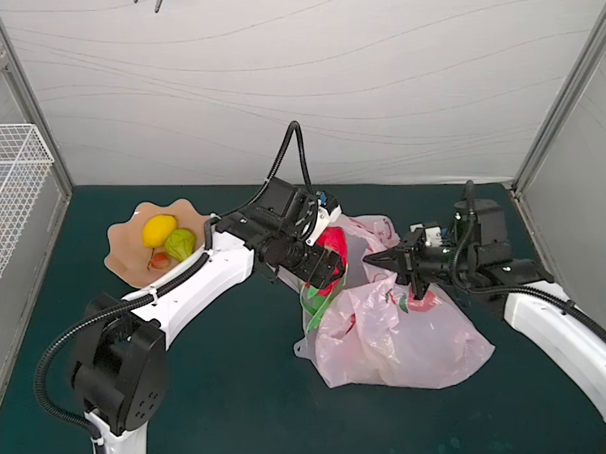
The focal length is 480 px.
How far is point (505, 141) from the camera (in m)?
1.183
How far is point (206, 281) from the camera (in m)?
0.571
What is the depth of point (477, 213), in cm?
65.0
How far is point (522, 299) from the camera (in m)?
0.576
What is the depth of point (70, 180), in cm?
124.7
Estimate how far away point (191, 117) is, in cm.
110.1
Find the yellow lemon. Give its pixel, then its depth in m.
(154, 232), 1.084 m
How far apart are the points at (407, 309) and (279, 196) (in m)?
0.292
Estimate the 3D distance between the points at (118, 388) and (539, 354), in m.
0.480
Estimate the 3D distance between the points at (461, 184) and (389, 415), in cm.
71.8
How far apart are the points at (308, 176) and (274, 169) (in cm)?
10.4
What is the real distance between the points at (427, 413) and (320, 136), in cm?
65.9
